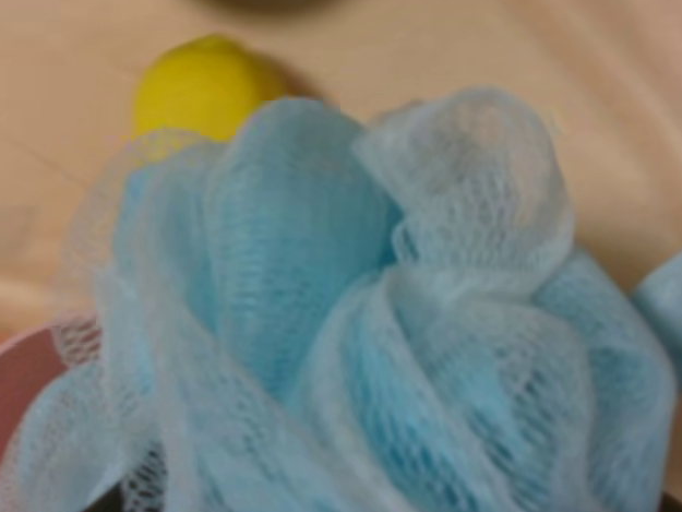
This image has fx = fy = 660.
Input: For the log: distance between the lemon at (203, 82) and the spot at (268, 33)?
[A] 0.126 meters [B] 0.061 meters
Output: [B] 0.061 meters
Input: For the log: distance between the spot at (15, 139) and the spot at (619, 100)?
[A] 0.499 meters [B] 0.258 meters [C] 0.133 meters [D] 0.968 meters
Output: [B] 0.258 meters
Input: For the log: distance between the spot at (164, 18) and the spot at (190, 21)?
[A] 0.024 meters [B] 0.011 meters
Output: [B] 0.011 meters
